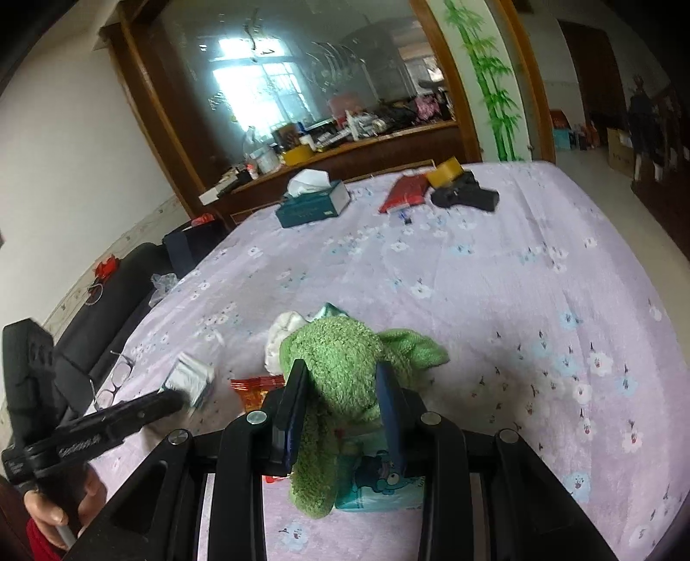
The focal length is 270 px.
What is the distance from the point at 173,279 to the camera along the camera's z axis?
1116 millimetres

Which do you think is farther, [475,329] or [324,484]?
[475,329]

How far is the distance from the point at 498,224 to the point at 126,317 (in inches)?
58.88

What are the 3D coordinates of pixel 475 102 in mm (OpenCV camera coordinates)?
(440, -637, 603)

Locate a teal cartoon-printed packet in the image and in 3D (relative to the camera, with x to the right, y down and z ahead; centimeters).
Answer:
[379,483], at (2.3, 10.9, 12.7)

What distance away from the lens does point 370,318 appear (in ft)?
0.879

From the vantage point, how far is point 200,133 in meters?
1.074

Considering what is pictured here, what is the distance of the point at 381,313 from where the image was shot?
26.7 cm

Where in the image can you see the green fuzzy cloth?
[345, 371]

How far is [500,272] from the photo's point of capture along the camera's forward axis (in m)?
0.241

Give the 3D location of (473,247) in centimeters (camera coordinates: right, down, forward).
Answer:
(16.1, -6.2, 28.8)

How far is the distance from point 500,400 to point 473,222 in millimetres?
262

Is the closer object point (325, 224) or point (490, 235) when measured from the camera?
point (490, 235)

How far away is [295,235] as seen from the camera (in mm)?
524

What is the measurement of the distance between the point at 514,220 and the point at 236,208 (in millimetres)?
1158

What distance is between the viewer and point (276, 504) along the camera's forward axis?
150mm

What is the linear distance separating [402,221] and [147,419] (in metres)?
0.408

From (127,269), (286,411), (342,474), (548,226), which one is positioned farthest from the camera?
(127,269)

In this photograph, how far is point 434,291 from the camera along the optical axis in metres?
0.260
